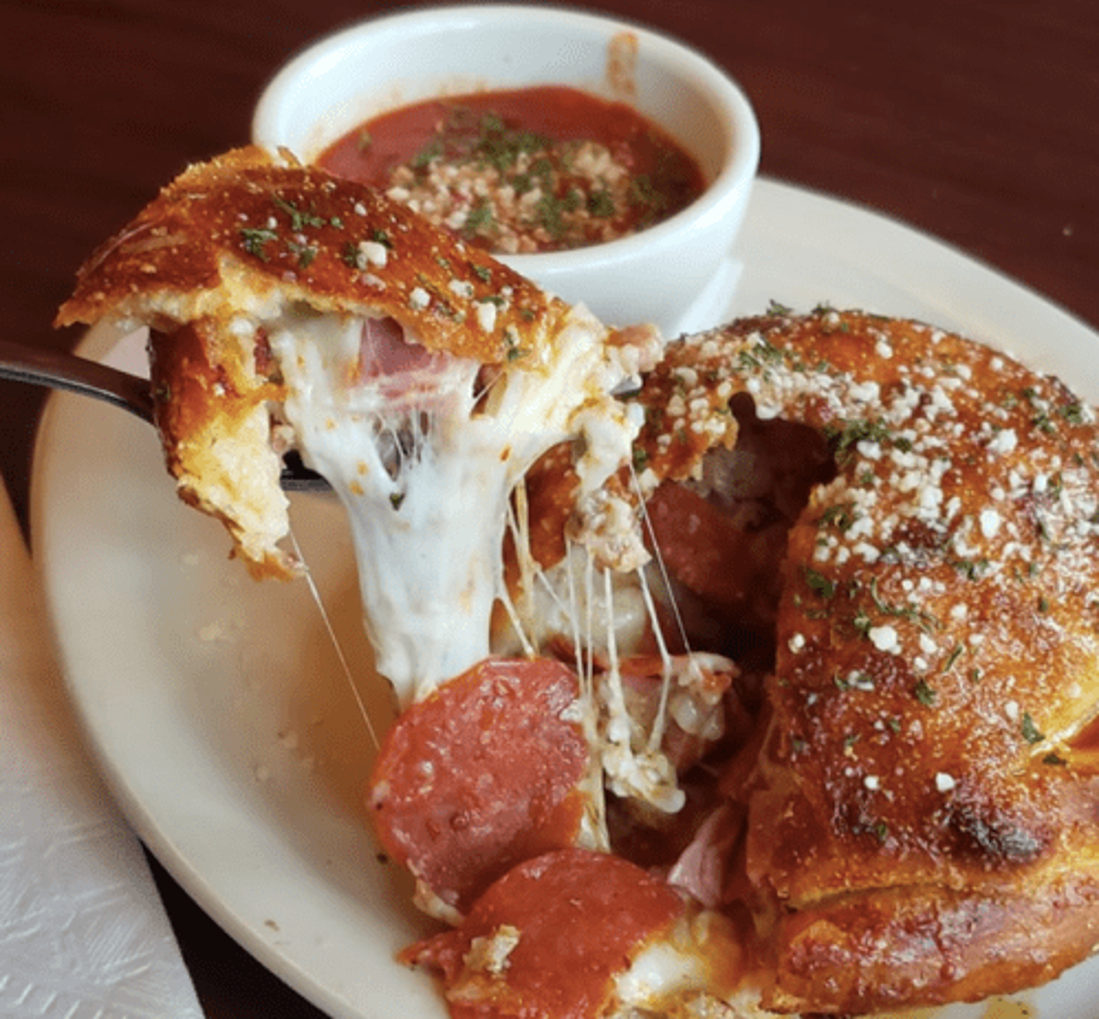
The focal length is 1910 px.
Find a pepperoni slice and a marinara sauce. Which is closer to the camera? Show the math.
Pepperoni slice: at (483, 778), depth ≈ 28.0 cm
Marinara sauce: at (525, 166), depth ≈ 35.5 cm
Compare the depths: 28.0 < 35.5
Closer: pepperoni slice
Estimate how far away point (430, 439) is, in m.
0.263
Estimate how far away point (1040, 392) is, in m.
0.296
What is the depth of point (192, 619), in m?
0.313
